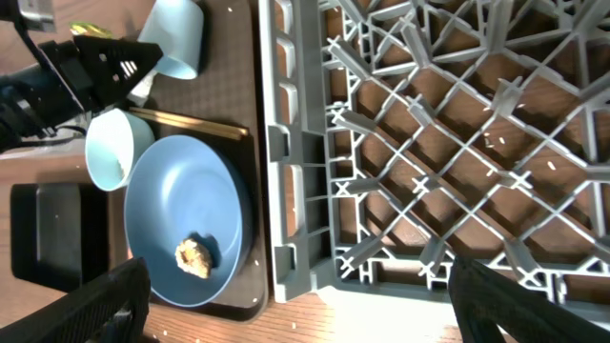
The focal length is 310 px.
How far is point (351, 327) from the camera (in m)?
0.315
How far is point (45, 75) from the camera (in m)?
0.286
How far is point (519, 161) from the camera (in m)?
0.233
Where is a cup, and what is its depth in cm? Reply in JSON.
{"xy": [172, 30], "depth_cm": 37.1}
